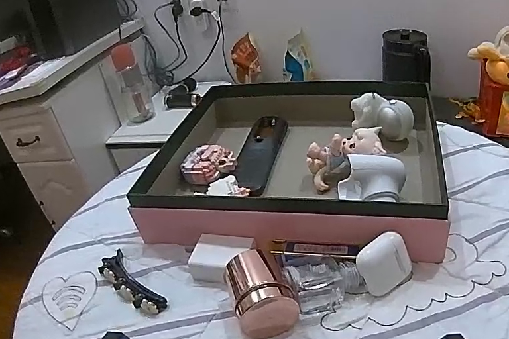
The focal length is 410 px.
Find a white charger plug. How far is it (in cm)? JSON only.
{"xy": [213, 266], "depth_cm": 32.9}
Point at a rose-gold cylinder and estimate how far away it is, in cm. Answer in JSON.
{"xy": [262, 299], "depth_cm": 27.1}
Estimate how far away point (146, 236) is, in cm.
38.2
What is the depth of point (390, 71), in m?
1.067
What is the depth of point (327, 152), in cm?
38.7
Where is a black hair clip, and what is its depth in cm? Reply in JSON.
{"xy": [133, 289], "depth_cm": 33.0}
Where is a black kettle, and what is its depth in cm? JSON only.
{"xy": [405, 54], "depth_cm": 99.7}
